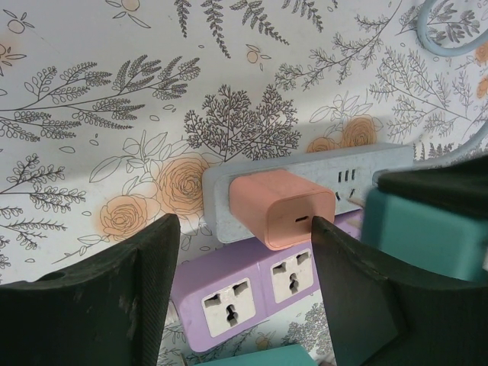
- Would shifting the salmon charger @ x=271, y=206 a little to the right in the picture bring it closer to the grey power strip @ x=381, y=164 there?
= yes
- If the camera were pointing due south, would the grey power strip @ x=381, y=164 be west or east of the salmon charger @ x=271, y=206?
= west
- Which direction should the grey power strip @ x=381, y=164 be pushed, away from the camera or toward the camera, so it ends up the same distance from the lens as the salmon charger @ x=271, y=206?
= toward the camera
- Is it false that the grey power strip @ x=381, y=164 is closer to the camera than the salmon charger @ x=271, y=206?
= yes
